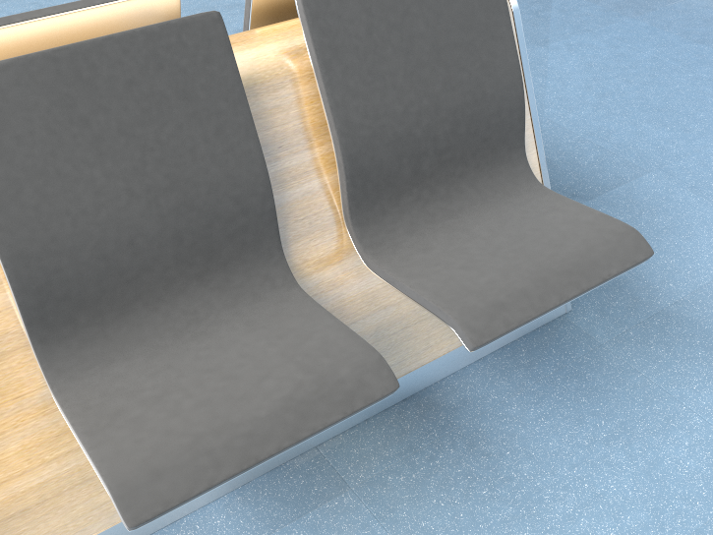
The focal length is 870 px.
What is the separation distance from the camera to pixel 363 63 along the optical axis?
5.70 ft

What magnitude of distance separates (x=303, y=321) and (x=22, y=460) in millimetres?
555

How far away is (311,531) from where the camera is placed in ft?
5.72

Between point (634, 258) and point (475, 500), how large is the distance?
1.94ft

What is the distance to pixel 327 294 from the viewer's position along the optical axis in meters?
1.87

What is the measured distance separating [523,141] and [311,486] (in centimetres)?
91

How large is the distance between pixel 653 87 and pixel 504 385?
1.77m

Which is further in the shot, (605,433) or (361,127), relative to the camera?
(605,433)

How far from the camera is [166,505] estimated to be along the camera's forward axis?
4.39 ft

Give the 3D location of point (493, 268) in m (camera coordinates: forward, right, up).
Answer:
(1.73, 0.27, 0.00)

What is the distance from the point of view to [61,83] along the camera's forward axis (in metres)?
1.47

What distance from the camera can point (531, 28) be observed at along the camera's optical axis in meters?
3.80

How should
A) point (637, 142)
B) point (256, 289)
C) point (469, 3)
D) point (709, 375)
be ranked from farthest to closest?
point (637, 142) → point (709, 375) → point (469, 3) → point (256, 289)

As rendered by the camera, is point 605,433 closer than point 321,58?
No

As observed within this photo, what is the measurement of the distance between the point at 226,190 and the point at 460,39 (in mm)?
612

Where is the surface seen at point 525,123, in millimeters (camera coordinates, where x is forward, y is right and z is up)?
(2059, 405, 345)

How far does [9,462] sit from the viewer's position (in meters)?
1.61

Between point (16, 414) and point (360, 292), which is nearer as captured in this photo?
point (16, 414)

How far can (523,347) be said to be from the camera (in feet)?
7.01

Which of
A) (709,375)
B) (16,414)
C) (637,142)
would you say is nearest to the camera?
(16,414)

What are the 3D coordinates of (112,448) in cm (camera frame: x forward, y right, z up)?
(141, -38, -28)

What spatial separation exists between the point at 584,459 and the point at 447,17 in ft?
3.23

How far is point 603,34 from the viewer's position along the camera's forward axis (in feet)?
12.2
